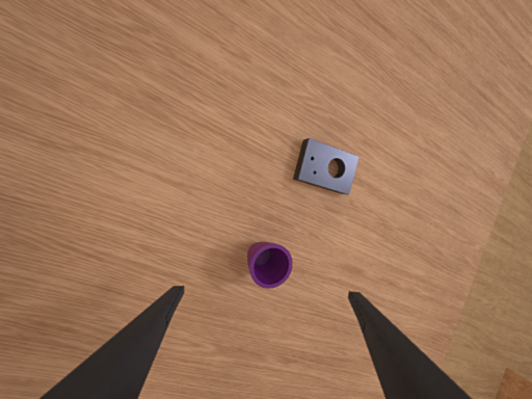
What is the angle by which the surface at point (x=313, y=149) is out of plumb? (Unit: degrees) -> 89
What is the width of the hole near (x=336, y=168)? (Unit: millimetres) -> 24
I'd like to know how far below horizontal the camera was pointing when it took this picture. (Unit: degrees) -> 71
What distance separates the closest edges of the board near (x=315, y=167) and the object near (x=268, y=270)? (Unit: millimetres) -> 76
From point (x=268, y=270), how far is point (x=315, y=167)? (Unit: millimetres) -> 127
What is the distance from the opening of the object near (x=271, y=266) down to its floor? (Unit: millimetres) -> 38
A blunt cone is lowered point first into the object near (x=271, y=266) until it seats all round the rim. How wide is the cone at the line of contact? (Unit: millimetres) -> 37
